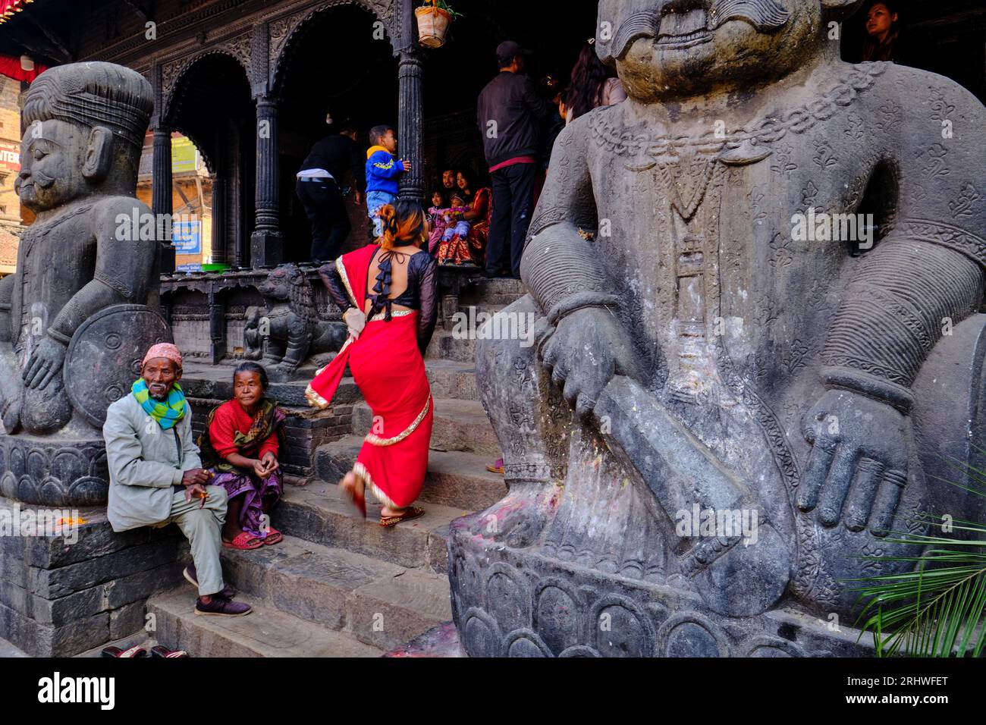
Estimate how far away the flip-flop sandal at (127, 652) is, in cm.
313.3
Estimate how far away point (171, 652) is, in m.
3.109
